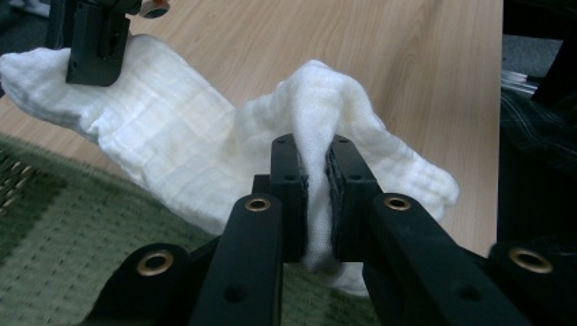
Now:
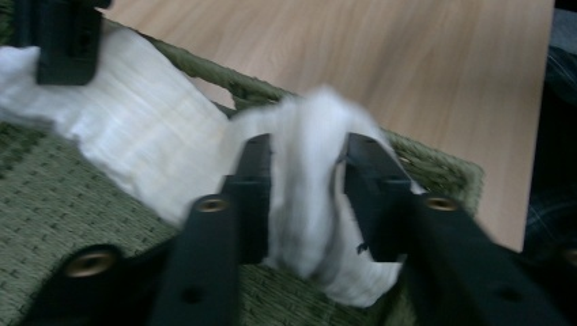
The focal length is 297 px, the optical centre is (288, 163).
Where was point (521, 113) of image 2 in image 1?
[483, 172]
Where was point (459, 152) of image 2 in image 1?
hidden
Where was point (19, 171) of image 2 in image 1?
out of view
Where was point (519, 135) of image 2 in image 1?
[483, 195]
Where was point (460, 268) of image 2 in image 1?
on the gripper
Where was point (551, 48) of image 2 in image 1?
[506, 91]
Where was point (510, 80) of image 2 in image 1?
[470, 138]
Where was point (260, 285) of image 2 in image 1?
out of view
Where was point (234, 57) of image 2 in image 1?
hidden
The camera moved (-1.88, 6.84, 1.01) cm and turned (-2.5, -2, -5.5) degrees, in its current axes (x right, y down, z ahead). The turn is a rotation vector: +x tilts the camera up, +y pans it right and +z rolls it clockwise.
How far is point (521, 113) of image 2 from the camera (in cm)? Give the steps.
In image 1: (483, 172)
Lens distortion: small
With the camera's turn undone = (483, 172) rotated by (2.5, 2, 5.5) degrees = (497, 179)
Shift in y = 179 − 113 = 66 px
Pixels from centre = 179 − 163 = 16 px
Depth = (focal length × move down − pixels from centre × move ahead) / shift = (297 × 6.84 − 16 × 1.01) / 66 = (2031.48 − 16.16) / 66 = 2015.32 / 66 = 30.5 cm
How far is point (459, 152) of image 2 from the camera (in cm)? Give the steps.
In image 1: hidden, so can't triangulate
Depth by eye ≈ 28.4 cm
